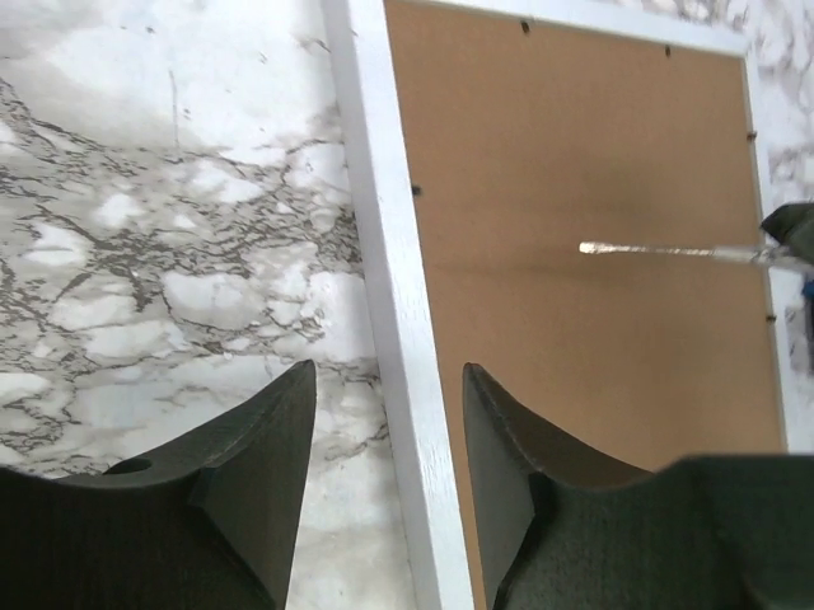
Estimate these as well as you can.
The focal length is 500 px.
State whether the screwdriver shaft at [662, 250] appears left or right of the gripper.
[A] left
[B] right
[B] right
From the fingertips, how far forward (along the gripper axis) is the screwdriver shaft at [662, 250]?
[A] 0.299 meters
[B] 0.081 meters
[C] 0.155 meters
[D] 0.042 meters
[C] 0.155 meters
